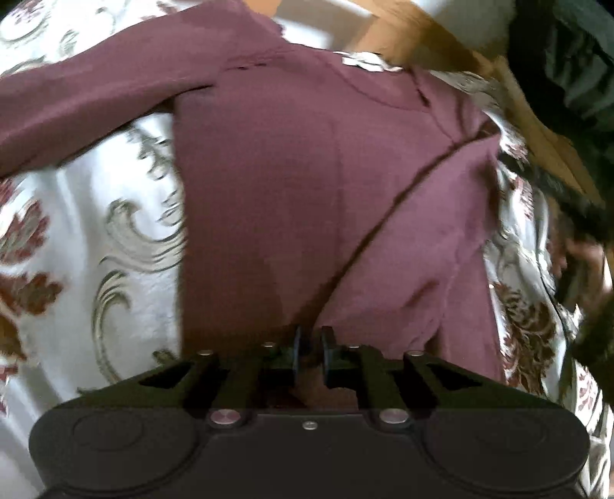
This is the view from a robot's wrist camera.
1. Which has the larger depth value, the surface at (378, 253) or the surface at (464, 215)?
the surface at (464, 215)
2. Identify the one closer to the camera: the maroon long-sleeved garment @ (315, 184) or the surface at (144, 321).
the surface at (144, 321)
3. Work out which of the surface at (425, 245) and the surface at (276, 288) is closer to the camera.
the surface at (276, 288)
4. How distant is the maroon long-sleeved garment @ (315, 184) from the surface at (425, 245)?
roughly 10.8 cm
